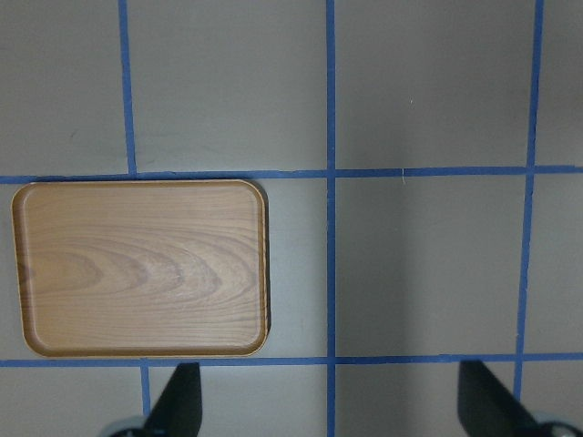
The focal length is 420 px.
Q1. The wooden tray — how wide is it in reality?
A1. The wooden tray: about 31.6 cm.

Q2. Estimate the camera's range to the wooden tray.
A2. Somewhere near 52.8 cm.

